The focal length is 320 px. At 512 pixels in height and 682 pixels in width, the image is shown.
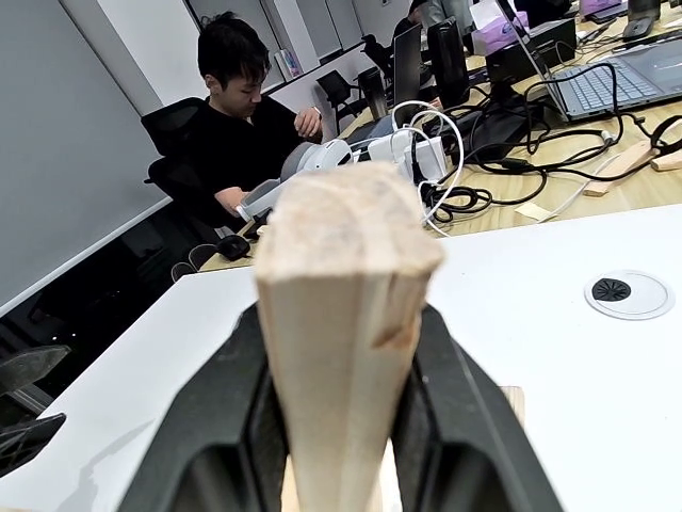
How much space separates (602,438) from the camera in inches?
7.92

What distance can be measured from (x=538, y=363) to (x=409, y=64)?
37.76 inches

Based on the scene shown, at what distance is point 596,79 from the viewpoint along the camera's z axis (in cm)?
61.3

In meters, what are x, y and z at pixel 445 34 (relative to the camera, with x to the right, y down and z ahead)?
(0.285, -0.651, 0.873)

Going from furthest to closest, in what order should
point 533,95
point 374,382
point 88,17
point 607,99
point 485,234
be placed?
point 88,17 → point 533,95 → point 607,99 → point 485,234 → point 374,382

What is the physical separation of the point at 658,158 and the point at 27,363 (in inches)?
27.19

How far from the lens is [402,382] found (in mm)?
64

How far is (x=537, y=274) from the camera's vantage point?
322 millimetres

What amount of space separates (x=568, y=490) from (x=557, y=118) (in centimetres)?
62.4

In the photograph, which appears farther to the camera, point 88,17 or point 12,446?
point 88,17

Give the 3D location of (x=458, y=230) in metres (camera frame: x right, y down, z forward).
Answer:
(0.165, -0.063, 0.449)

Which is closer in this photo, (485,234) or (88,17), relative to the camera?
(485,234)

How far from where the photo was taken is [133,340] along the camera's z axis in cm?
58.1

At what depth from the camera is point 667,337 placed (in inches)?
9.01

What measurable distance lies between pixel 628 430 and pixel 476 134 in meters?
0.58

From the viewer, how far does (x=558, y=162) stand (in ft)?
1.57

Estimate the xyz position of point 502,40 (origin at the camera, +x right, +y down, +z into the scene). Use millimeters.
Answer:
(437, -636, 871)

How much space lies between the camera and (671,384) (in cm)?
20.6

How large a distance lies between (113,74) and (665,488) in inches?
79.63

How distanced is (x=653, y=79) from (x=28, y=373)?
92.0cm

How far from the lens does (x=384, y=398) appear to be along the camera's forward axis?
64 mm

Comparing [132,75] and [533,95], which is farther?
[132,75]

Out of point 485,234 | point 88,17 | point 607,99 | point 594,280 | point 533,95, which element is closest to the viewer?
point 594,280
